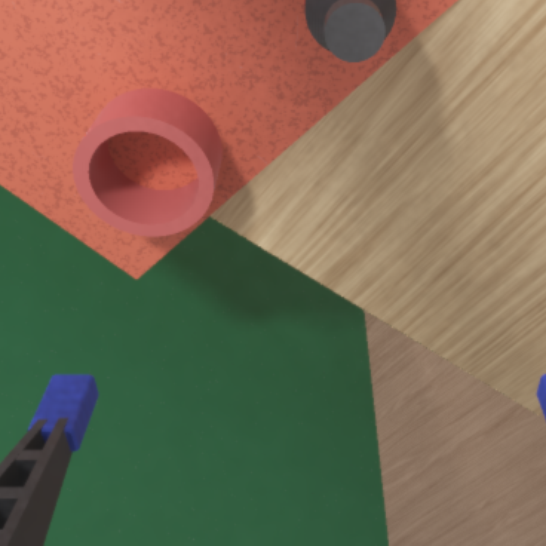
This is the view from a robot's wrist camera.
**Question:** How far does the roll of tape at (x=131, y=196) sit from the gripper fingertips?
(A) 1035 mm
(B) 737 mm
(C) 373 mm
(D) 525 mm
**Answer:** C

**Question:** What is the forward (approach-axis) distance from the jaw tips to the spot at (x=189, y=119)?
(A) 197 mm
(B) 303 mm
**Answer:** B

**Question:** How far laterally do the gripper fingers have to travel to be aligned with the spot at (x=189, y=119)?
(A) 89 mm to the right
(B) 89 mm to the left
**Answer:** B

